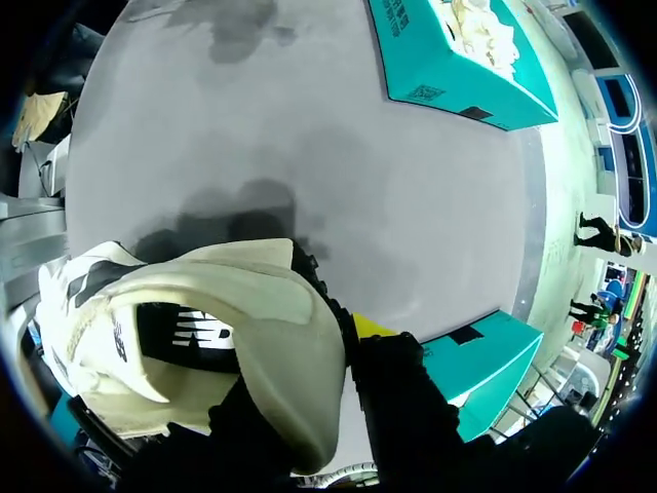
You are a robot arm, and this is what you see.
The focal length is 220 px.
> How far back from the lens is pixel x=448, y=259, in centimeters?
~31.4 cm
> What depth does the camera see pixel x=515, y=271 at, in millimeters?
~365 mm
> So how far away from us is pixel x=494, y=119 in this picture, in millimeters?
~264 mm
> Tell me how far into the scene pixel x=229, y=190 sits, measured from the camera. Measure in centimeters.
~24.0 cm
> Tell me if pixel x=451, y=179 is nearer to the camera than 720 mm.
yep
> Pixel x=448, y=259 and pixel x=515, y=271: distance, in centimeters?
~24.5 cm
